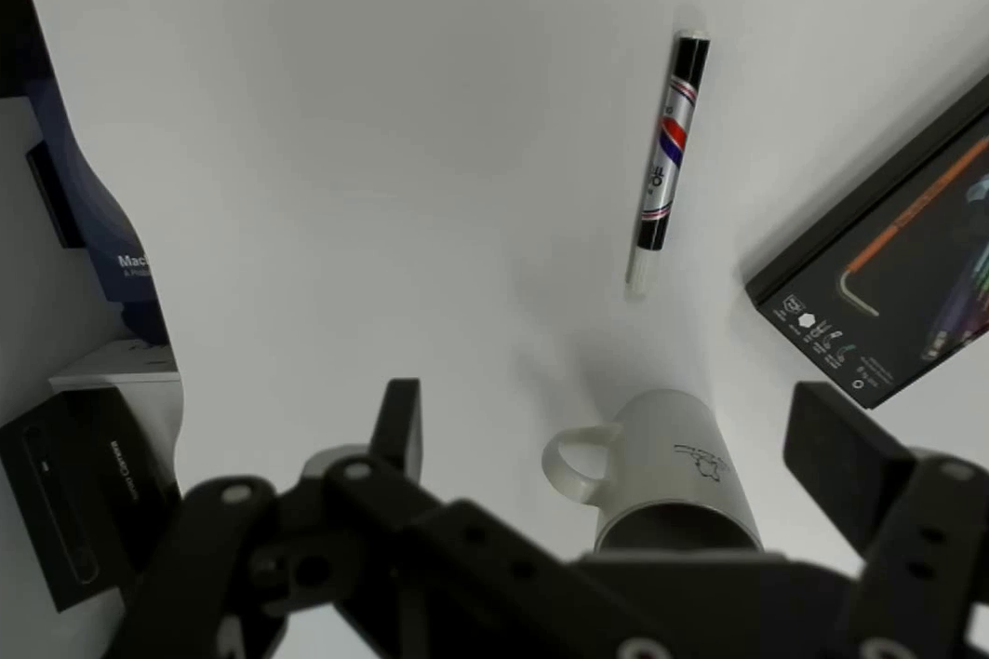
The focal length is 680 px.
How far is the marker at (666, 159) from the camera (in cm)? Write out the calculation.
Physical size: about 14.6 cm
Endpoints: (637, 295), (694, 31)
Size in pixels = sqrt((694 - 637)^2 + (295 - 31)^2) = 270 px
Depth = focal length * physical size / size in pixels = 680 * 14.6 / 270 = 36.8 cm
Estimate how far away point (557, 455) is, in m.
0.365
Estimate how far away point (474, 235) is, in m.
0.425
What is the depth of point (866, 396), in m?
0.383
